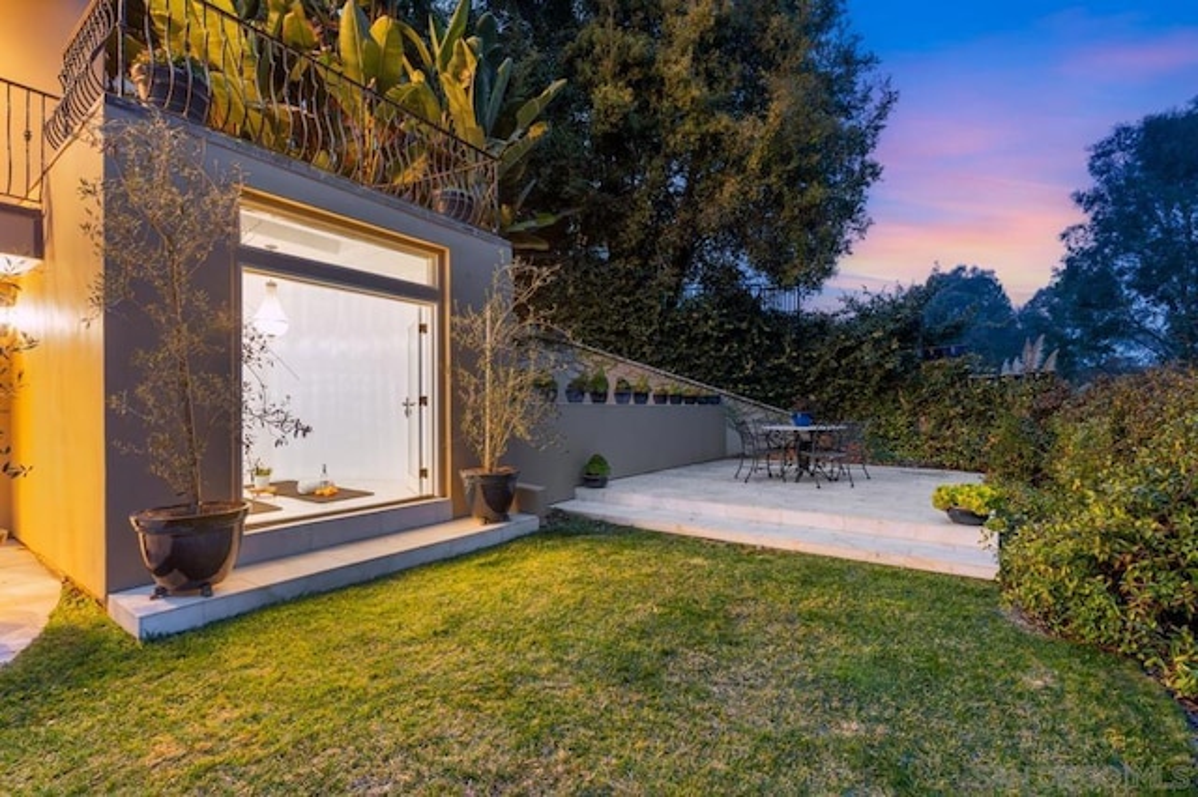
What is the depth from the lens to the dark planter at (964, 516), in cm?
559.4
